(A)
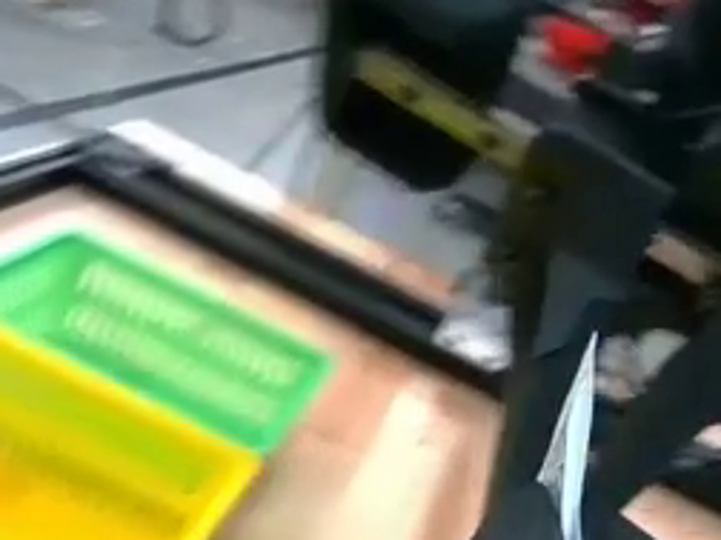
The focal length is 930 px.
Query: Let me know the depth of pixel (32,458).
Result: 400 millimeters
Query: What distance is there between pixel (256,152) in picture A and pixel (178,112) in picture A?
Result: 312 millimeters
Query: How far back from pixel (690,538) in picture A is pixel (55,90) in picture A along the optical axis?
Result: 2689 millimeters
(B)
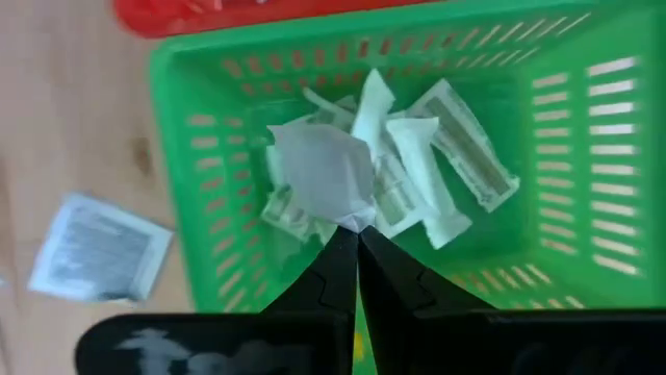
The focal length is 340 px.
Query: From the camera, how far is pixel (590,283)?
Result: 135 millimeters
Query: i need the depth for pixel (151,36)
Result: 93 millimeters
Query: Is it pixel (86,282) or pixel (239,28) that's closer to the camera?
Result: Pixel (239,28)
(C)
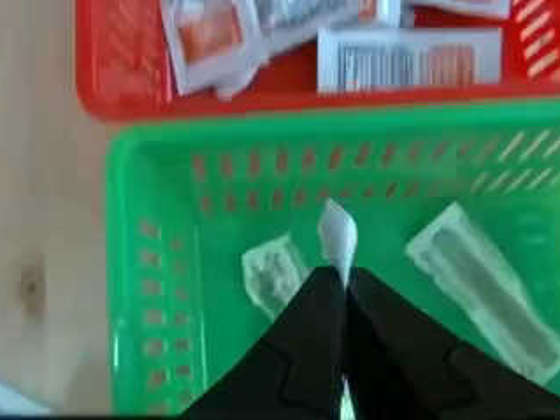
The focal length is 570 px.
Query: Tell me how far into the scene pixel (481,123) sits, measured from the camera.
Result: 139 millimeters
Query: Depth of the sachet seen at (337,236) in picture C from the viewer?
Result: 110 millimeters
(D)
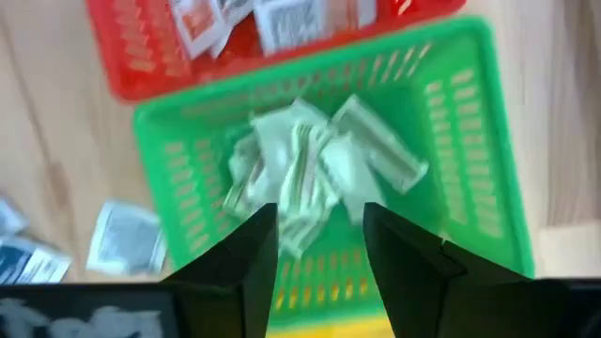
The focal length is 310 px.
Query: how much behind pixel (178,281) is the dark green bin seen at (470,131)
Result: 79 millimeters
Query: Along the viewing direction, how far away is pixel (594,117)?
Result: 173 millimeters
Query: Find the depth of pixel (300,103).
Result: 166 millimeters
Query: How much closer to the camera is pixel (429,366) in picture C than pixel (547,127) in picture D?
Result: 105 millimeters
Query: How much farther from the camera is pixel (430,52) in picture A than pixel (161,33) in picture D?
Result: 40 millimeters
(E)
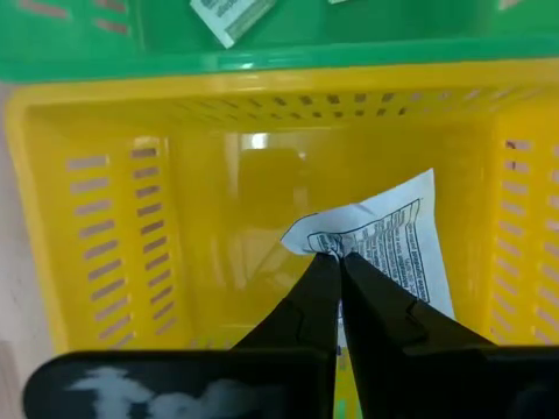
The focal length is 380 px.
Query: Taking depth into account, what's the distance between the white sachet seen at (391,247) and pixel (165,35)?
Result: 111 millimeters
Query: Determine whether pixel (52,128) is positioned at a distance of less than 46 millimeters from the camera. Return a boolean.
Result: False
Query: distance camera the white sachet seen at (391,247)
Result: 112 millimeters
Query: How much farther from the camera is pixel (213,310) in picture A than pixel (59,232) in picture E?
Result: 382 millimeters
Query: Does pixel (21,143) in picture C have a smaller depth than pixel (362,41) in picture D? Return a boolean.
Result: False
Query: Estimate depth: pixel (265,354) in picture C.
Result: 74 millimeters
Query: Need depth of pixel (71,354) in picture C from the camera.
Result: 172 millimeters
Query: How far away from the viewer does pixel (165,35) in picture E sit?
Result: 143 millimeters
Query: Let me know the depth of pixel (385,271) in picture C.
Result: 182 millimeters
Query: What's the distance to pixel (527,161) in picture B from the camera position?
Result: 154 millimeters
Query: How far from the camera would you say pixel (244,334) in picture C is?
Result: 174 millimeters
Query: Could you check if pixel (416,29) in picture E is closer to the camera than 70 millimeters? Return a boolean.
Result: False
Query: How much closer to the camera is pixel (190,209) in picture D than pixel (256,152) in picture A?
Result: 3311 millimeters
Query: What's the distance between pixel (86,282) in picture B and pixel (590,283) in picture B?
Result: 219 millimeters
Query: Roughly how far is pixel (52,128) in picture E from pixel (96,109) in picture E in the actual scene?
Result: 14 millimeters
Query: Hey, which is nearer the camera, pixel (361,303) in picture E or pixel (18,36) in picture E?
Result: Pixel (361,303) in picture E
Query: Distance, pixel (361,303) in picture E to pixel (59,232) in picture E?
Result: 88 millimeters
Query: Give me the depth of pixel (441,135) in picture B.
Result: 147 millimeters
